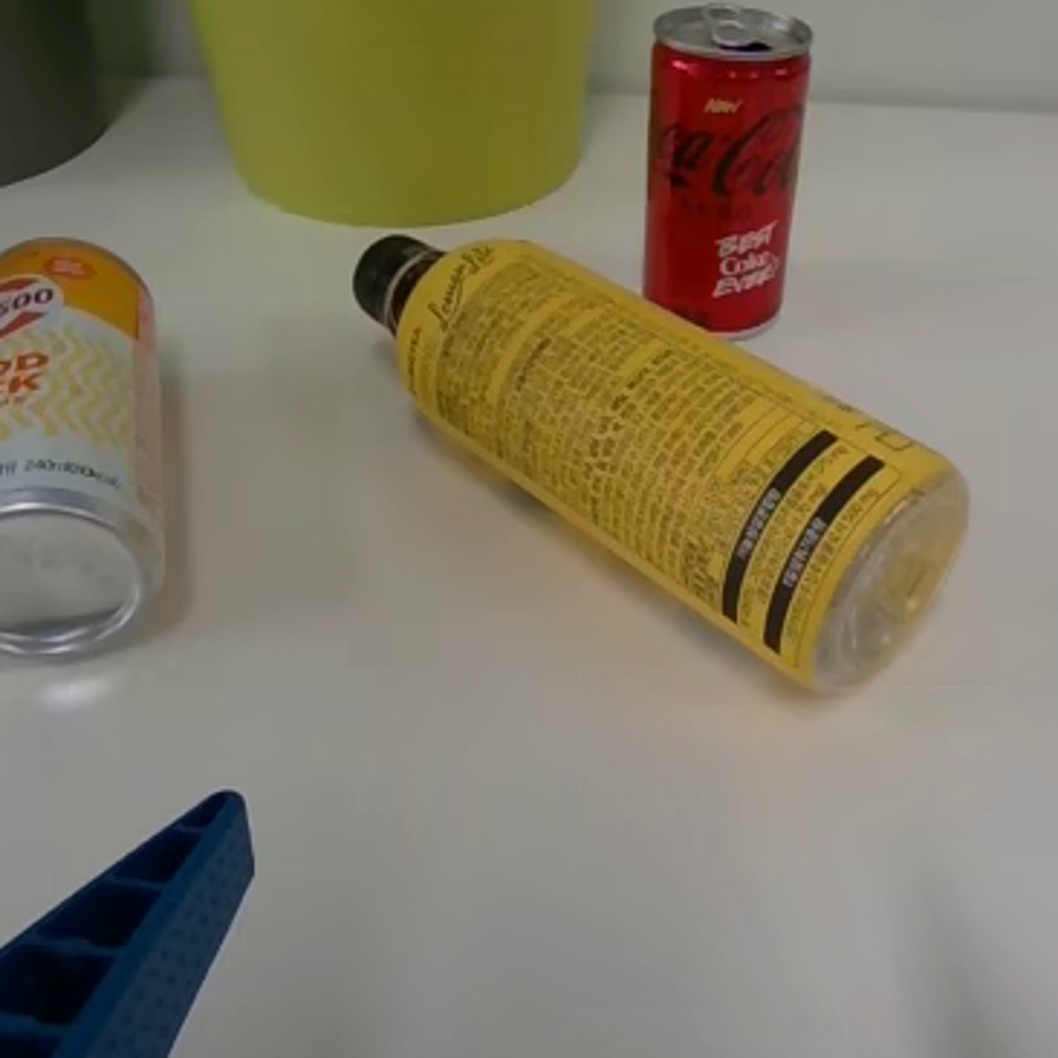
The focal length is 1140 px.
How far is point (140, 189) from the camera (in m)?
0.494
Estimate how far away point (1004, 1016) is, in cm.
22.1
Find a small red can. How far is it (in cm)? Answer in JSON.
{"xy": [727, 171], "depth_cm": 37.0}
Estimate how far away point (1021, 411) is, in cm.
38.8
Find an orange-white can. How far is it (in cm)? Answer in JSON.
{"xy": [65, 440], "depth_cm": 26.7}
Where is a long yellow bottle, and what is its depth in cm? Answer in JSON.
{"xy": [657, 458], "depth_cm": 27.1}
